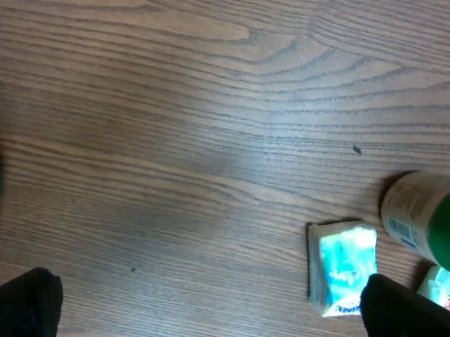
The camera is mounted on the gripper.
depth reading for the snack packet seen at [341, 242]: 0.25 meters
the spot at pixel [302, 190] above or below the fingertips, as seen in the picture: above
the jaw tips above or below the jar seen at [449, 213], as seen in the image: below
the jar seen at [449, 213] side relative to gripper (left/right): right
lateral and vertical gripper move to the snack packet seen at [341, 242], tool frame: right by 0.10 meters, then down by 0.08 meters
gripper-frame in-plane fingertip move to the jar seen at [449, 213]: right by 0.15 meters, then down by 0.04 meters
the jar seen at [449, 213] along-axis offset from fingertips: 0.10 meters
